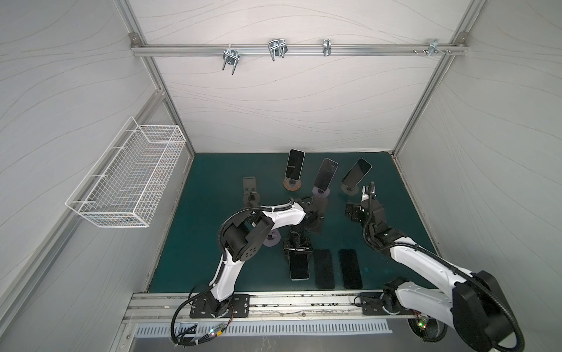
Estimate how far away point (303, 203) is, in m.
0.74
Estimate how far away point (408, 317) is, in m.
0.73
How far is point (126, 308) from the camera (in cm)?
74.8
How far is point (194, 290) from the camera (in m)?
0.76
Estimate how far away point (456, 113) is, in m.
0.86
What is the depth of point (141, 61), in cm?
84.6
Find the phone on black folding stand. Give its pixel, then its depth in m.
(351, 274), 0.822 m
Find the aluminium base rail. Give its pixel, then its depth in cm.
(144, 307), 76.3 cm
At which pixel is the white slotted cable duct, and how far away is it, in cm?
(371, 327), 71.4 cm
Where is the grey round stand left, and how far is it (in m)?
(251, 198), 1.058 m
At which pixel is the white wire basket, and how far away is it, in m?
(126, 190), 0.691 m
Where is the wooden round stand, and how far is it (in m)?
(292, 185), 1.100 m
